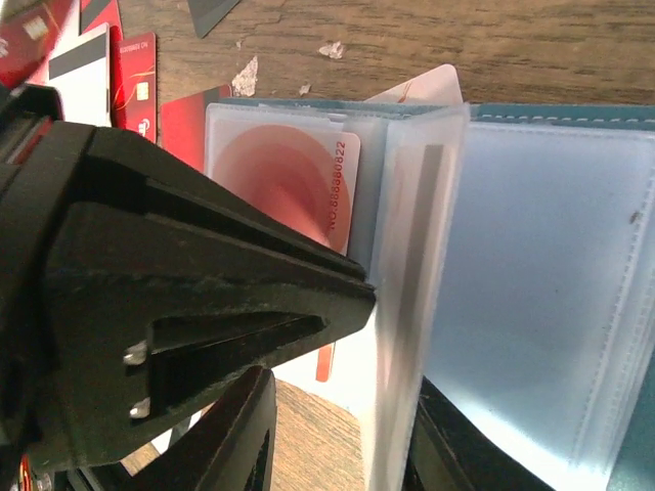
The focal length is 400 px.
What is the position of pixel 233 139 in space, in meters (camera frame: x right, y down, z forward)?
(-0.031, -0.036, 0.134)

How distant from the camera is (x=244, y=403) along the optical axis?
7.3 cm

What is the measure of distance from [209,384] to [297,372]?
0.046m

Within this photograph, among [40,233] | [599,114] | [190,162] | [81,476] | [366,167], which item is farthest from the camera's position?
[81,476]

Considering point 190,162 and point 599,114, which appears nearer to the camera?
point 599,114

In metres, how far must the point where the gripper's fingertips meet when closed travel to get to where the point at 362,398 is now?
0.042

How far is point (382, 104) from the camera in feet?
0.397

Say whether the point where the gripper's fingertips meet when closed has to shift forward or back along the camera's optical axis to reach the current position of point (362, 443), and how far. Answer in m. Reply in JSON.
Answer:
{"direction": "forward", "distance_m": 0.045}

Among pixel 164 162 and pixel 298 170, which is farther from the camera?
pixel 298 170

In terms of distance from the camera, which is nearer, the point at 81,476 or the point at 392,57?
the point at 392,57

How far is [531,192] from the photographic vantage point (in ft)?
0.315

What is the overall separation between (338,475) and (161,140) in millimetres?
171

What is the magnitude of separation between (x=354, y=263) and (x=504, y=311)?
42mm

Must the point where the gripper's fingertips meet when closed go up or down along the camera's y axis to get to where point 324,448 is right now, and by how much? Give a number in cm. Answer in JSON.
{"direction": "down", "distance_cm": 4.4}

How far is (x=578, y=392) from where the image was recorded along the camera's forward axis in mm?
97

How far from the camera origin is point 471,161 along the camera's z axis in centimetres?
10.3

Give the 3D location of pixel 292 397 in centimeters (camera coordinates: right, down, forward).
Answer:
(-1.4, 6.2, 16.1)

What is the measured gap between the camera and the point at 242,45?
0.157 m

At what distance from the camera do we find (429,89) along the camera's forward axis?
113 millimetres

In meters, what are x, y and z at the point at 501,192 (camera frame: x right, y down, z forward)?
(0.044, -0.013, 0.100)

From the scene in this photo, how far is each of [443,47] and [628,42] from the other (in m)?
0.042

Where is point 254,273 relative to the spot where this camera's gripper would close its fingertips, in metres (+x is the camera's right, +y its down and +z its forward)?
(-0.017, -0.028, -0.009)

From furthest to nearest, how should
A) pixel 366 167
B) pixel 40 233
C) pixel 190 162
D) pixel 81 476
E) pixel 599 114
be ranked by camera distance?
pixel 81 476, pixel 190 162, pixel 366 167, pixel 599 114, pixel 40 233

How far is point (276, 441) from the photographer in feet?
0.558

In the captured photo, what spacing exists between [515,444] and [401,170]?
8.0 centimetres

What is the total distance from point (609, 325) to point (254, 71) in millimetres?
142

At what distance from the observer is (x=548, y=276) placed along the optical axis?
9.7cm
